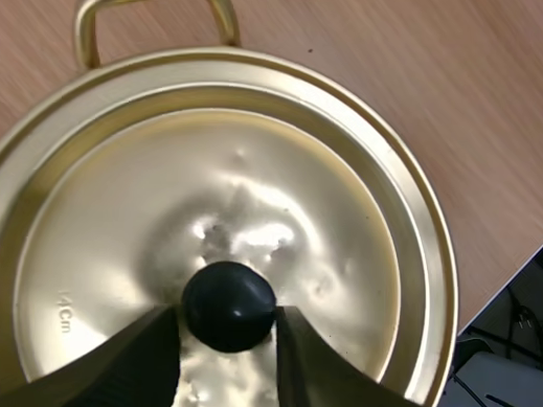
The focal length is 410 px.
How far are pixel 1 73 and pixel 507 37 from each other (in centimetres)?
28.9

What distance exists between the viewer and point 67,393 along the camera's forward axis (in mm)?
68

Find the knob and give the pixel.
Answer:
(229,306)

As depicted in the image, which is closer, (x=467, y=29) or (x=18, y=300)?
(x=18, y=300)

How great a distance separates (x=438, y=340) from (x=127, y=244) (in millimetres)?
117

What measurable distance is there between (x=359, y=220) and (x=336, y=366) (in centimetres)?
7.8

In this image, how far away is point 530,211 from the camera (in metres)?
0.249

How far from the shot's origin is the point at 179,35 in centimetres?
21.6

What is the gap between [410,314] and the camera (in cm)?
15.1

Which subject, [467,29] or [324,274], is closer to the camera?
[324,274]

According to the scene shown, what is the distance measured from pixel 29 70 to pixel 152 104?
0.342 feet

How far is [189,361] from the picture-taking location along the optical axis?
0.130 metres

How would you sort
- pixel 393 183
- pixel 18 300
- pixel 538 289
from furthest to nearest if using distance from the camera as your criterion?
pixel 538 289 → pixel 393 183 → pixel 18 300

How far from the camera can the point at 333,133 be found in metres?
0.148

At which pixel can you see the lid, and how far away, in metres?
(325,178), 0.147 metres

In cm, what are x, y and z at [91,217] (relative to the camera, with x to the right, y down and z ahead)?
(-5.8, 0.4, 13.2)

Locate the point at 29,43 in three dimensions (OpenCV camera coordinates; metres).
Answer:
(-0.118, -0.078, 0.200)

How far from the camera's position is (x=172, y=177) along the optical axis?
0.137 metres

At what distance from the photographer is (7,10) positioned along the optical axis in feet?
0.654
